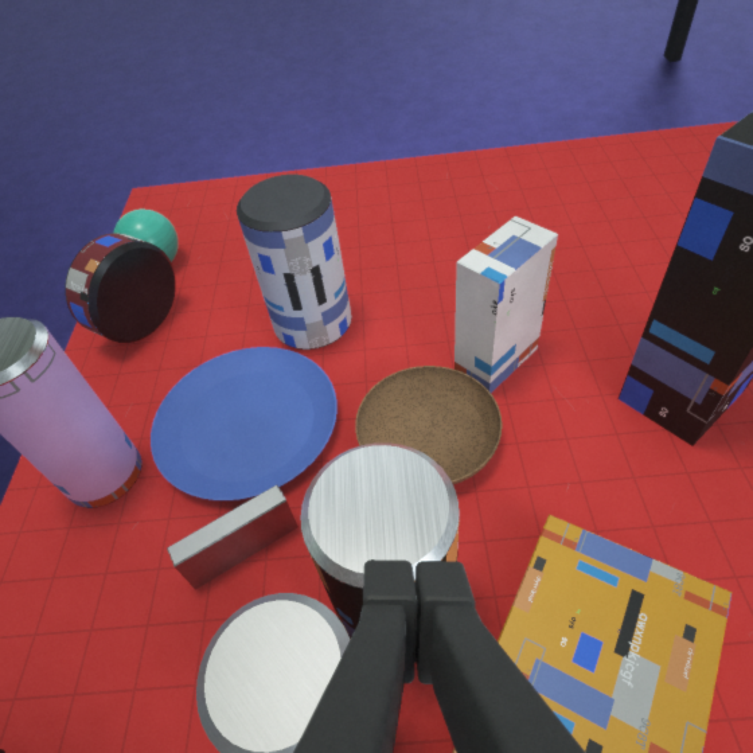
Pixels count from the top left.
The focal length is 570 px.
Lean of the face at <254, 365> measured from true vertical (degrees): 66
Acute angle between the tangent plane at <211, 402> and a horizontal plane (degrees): 0
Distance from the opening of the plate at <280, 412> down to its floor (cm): 1
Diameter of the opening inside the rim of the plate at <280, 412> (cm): 13
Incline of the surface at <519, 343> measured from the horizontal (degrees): 90
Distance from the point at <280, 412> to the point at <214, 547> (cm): 12
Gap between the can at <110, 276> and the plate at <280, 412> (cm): 7
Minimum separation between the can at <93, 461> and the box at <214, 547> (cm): 8
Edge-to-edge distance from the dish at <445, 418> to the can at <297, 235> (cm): 7
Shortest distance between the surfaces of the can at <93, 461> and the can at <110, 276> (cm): 8
